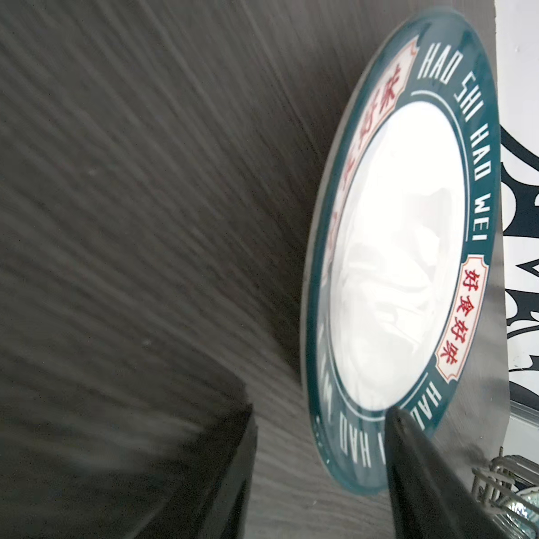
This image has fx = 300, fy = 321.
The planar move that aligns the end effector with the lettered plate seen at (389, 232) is 0.034 m to the right and 0.036 m up.
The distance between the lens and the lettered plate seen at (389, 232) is 0.138 m.
